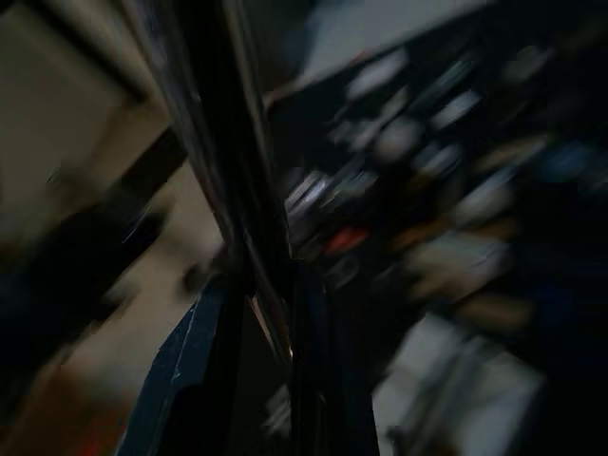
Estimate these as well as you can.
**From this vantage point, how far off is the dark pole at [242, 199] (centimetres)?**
approx. 8.4 cm

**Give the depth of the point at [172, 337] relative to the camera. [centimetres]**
approx. 7.7 cm

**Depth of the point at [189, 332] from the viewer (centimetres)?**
approx. 7.5 cm

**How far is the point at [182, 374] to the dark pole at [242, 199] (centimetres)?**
approx. 3.7 cm

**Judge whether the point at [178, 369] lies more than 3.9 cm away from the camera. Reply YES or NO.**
YES

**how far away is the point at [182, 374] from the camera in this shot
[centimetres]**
approx. 6.5 cm

